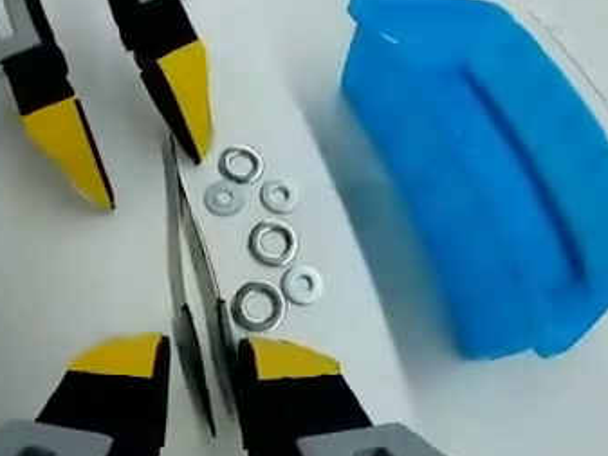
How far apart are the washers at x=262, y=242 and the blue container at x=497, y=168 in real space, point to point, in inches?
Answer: That's roughly 5.4 in.
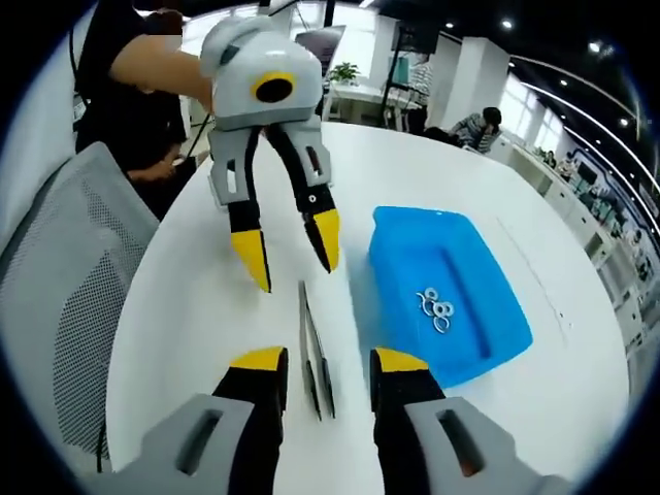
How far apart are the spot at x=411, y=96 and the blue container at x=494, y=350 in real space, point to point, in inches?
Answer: That's roughly 82.4 in.
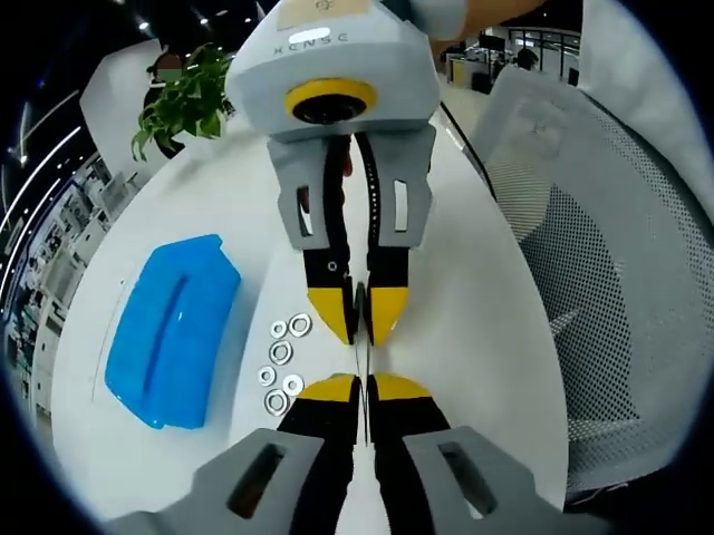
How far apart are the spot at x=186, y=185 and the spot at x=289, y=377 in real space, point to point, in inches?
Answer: That's roughly 21.7 in.
